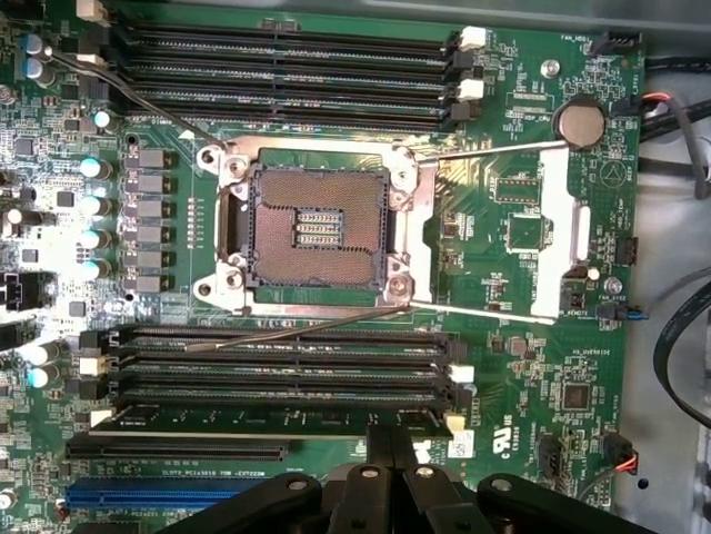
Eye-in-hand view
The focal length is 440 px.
Question: Give the pixel coordinates of the processor socket.
Answer: [314, 227]

Question: At which pixel can you see the ram, and how far away, in centimeters?
Answer: [268, 418], 17.6 cm

